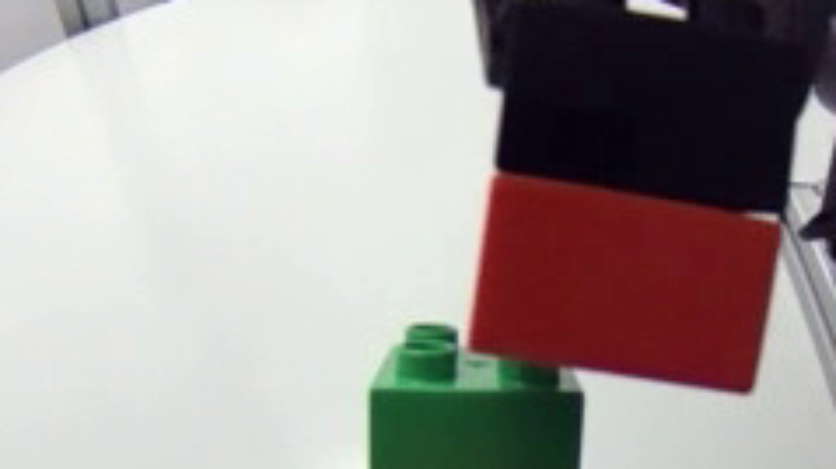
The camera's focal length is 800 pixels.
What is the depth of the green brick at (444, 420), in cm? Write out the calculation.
True size ≈ 3.1 cm
Edges: (369, 420), (582, 420)
Size in pixels = 582 − 369 = 213 px
Depth = focal length × true size ÷ size in pixels = 800 × 3.1 ÷ 213 = 11.6 cm
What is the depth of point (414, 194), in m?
0.50
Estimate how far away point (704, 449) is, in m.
0.35
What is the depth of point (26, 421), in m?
0.39
